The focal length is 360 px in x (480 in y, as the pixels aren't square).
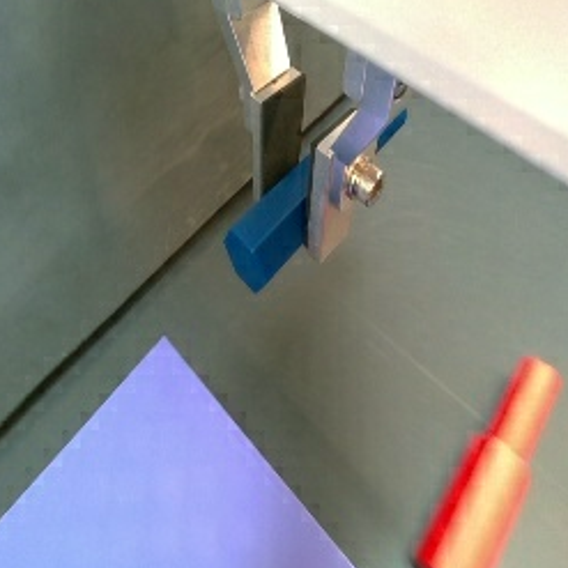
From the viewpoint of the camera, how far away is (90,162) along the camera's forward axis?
21.1cm

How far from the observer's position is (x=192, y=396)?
0.462 ft

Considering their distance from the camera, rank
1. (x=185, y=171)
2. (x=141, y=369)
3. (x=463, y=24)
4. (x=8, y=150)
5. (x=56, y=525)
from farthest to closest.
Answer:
(x=185, y=171)
(x=8, y=150)
(x=141, y=369)
(x=56, y=525)
(x=463, y=24)

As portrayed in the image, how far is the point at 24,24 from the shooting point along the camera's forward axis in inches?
7.58

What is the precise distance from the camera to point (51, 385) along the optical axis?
8.09 inches

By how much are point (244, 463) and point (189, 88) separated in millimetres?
193

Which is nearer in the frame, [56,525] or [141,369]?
[56,525]

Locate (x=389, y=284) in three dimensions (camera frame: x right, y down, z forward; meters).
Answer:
(0.067, 0.000, 0.229)

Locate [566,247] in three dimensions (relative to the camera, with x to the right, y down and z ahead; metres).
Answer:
(0.185, -0.018, 0.238)

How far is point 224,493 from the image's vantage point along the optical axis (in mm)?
124

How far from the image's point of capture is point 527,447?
16.7 cm

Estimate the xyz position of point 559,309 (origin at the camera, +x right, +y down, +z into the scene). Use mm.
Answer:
(165, 11, 217)

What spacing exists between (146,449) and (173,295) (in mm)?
110

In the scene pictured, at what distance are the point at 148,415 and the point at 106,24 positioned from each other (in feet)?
0.60

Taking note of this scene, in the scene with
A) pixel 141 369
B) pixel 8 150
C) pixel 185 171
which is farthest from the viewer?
pixel 185 171

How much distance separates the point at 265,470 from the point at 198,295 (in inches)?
4.82

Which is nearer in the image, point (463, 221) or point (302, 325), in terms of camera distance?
point (302, 325)

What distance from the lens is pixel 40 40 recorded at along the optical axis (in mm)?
197

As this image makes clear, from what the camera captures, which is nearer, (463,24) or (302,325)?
(463,24)

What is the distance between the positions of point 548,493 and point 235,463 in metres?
0.15

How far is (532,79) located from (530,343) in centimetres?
18.8

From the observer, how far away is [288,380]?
202mm

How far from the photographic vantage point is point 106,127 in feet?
0.71
